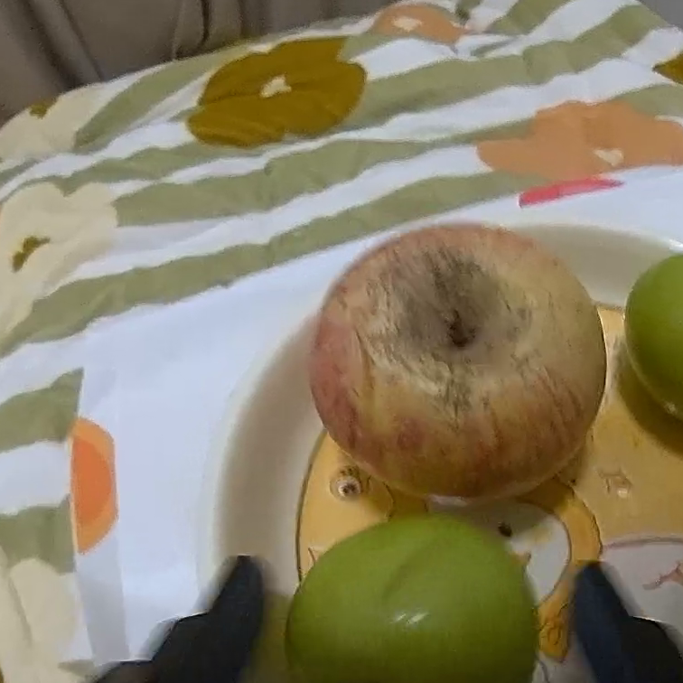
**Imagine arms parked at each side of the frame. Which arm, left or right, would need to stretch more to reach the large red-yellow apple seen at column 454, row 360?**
left

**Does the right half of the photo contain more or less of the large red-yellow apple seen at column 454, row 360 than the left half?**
more

